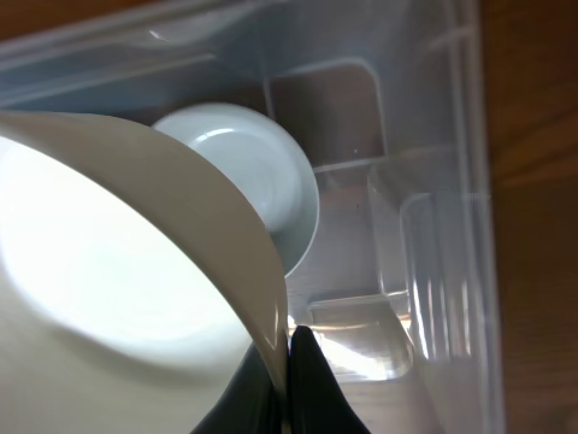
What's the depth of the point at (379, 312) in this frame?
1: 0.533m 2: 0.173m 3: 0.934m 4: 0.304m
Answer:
4
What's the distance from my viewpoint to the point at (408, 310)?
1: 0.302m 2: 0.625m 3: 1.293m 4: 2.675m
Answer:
1
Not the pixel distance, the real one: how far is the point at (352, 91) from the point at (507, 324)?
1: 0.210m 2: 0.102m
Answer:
1
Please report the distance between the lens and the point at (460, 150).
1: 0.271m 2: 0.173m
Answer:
1
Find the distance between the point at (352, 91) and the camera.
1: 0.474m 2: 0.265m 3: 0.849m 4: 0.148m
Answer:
2
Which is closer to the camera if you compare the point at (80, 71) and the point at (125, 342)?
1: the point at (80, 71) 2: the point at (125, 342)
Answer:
2
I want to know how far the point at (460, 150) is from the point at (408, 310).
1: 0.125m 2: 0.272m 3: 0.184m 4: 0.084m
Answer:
1
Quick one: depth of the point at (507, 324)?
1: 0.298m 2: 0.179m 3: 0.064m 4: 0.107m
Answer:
1
